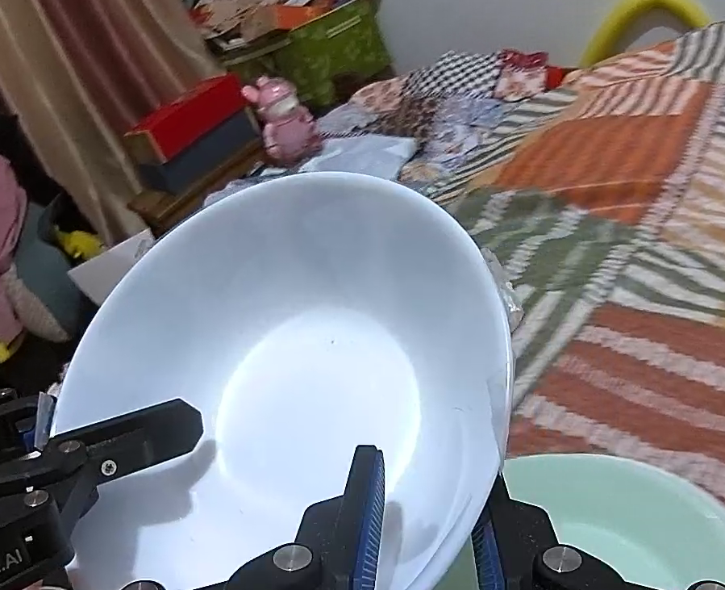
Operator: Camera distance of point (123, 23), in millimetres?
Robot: 1425
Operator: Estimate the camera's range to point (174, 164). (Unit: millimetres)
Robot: 1059
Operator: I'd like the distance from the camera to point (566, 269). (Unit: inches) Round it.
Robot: 14
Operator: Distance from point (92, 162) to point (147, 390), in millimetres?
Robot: 1622
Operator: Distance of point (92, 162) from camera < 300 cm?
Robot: Yep
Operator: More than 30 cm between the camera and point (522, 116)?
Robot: Yep
